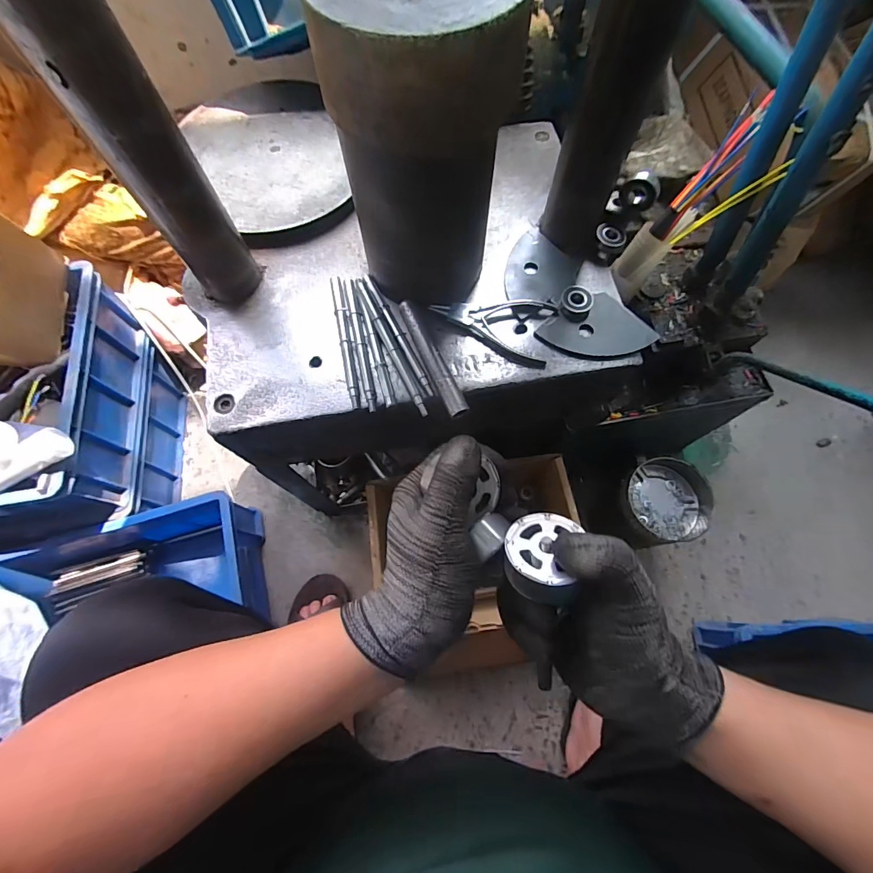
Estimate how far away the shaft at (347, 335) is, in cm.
45.3
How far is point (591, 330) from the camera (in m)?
0.446
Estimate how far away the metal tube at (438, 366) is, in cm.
43.9
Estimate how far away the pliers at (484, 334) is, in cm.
45.8
